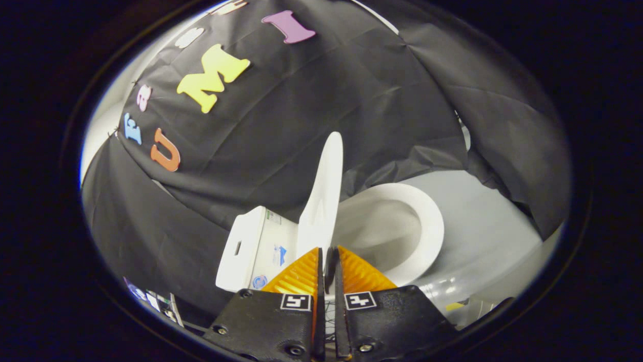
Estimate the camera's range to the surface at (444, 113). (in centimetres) It's roughly 64.1 cm from the lens.
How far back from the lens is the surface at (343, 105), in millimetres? Close to 801 mm.
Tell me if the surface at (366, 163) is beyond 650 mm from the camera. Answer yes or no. Yes.
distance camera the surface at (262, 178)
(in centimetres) The camera is 111.0 cm from the surface at (262, 178).
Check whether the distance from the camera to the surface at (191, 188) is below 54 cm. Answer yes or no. No.
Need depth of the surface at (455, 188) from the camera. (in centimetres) Maybe 72.1 cm.
